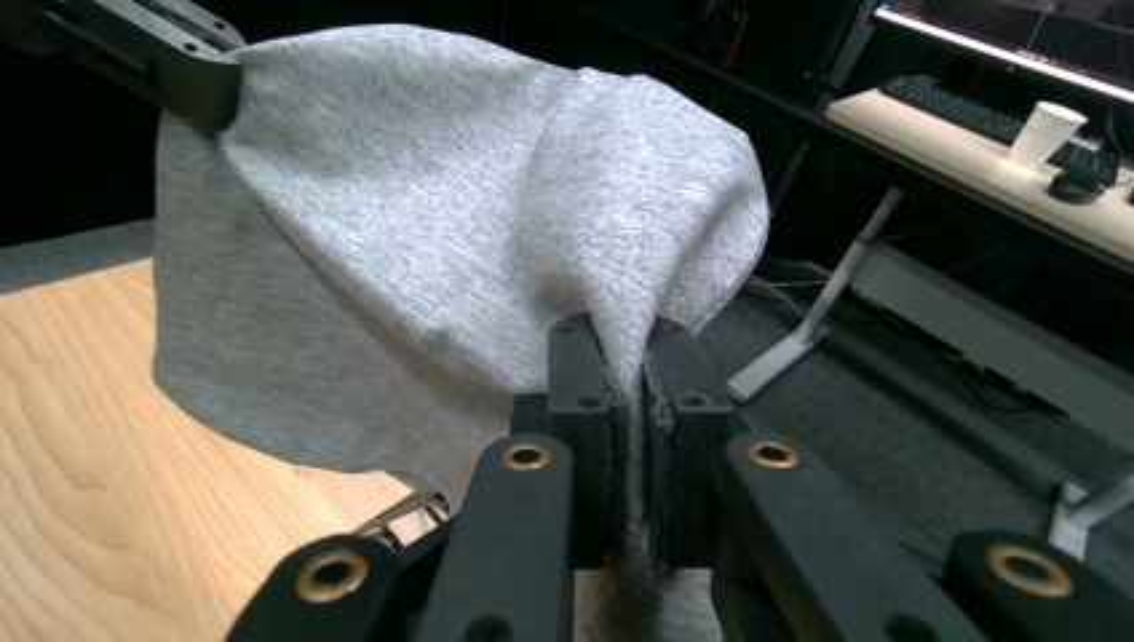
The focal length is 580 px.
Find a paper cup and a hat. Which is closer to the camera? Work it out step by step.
Paper cup: pixel (1049, 132), depth ≈ 97.4 cm
Hat: pixel (442, 226), depth ≈ 16.6 cm
Comparison: 16.6 < 97.4
Closer: hat
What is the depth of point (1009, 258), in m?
1.616
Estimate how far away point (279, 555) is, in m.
0.361
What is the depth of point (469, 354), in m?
0.144
